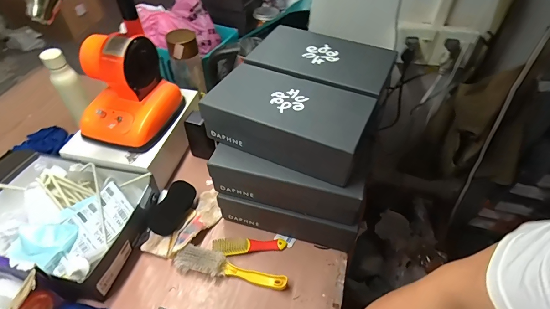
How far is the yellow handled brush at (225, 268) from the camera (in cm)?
64.2
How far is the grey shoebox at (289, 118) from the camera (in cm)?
61.6
